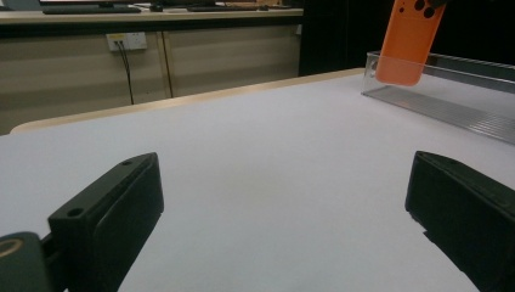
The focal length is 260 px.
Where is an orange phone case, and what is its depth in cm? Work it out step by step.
Pixel: (413, 23)
Opposite edges: (386, 35), (429, 48)
Size in the image = √((429 - 386)² + (48 - 35)²) = 45 px
Physical size ≈ 7.2 cm
Distance = focal length × physical size / size in the image = 260 × 7.2 / 45 = 41.6 cm
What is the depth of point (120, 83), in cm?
132.4
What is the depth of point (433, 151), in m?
0.313
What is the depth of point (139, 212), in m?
0.079
